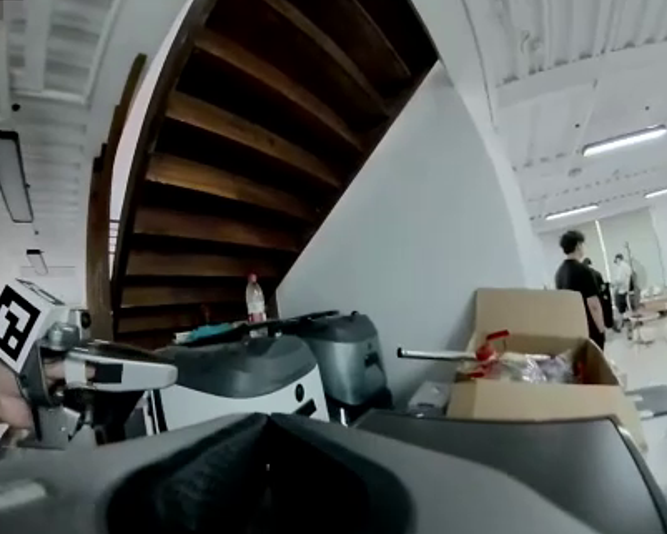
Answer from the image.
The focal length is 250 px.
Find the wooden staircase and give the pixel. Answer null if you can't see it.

(251, 115)

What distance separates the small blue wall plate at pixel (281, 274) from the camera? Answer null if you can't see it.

null

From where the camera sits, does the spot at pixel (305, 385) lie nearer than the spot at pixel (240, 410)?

nope

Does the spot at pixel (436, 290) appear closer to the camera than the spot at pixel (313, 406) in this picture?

nope

